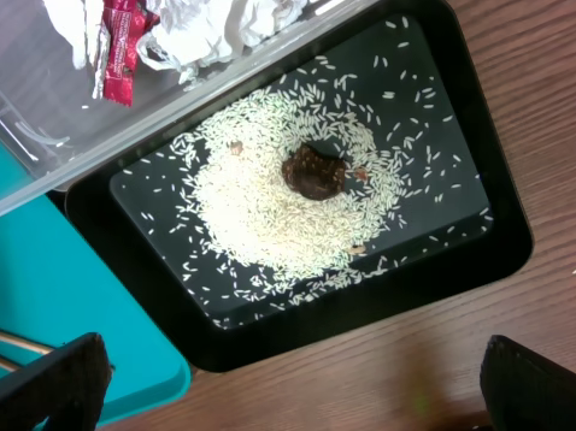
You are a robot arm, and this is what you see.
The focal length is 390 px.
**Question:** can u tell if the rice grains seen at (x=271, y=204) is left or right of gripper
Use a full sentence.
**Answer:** The side of the gripper that the rice grains seen at (x=271, y=204) is on is the left.

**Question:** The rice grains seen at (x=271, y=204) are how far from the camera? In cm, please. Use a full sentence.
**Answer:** Judging by eye, the rice grains seen at (x=271, y=204) are 28.8 cm from the camera.

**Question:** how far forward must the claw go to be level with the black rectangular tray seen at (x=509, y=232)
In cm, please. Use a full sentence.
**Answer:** The black rectangular tray seen at (x=509, y=232) lies ahead of the gripper tips, along the gripper axis, by 16.5 cm.

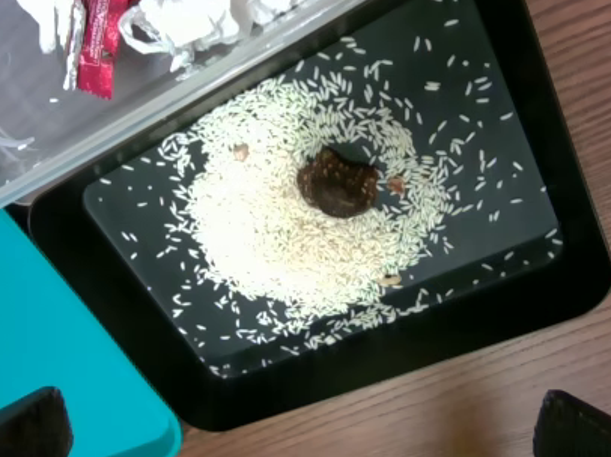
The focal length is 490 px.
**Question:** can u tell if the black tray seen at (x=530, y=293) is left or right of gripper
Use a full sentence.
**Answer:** The side of the gripper that the black tray seen at (x=530, y=293) is on is the right.

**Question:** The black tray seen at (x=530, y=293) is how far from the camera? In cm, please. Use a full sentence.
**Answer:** Judging by eye, the black tray seen at (x=530, y=293) is 28.1 cm from the camera.

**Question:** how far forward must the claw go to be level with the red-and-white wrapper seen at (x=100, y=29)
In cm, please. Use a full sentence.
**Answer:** The red-and-white wrapper seen at (x=100, y=29) lies ahead of the gripper tips, along the gripper axis, by 16.6 cm.

